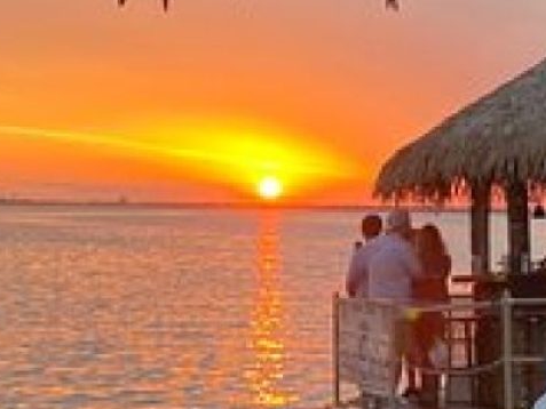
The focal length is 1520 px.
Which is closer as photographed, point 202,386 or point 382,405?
point 382,405

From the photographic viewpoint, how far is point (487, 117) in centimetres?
1362

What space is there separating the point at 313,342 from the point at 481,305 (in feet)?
78.6

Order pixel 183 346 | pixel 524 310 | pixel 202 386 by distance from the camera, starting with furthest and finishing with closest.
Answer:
1. pixel 183 346
2. pixel 202 386
3. pixel 524 310

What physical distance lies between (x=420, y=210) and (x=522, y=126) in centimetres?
212

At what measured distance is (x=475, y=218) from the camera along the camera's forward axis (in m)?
14.2

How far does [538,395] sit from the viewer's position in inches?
491

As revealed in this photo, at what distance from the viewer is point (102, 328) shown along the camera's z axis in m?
40.7

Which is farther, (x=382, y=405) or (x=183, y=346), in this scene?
(x=183, y=346)

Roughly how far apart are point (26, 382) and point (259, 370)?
4.45m

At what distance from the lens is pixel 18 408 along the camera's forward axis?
70.0 feet

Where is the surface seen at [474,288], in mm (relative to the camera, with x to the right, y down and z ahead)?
(1822, 760, 13689)

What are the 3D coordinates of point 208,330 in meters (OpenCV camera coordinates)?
(-1.70, 3.35, 40.26)

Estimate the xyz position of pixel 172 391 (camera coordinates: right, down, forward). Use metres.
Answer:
(-1.60, 2.97, 24.11)

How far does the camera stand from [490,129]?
13.3m

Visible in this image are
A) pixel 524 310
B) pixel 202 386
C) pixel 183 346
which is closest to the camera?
pixel 524 310

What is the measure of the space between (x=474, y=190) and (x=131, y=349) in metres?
20.3

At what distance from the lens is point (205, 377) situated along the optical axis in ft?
87.6

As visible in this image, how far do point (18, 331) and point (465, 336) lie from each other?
26.1 meters

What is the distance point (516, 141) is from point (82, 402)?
11.1 metres

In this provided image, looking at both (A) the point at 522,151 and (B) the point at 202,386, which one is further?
(B) the point at 202,386

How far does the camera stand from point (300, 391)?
2377cm

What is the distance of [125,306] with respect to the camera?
51.5 m
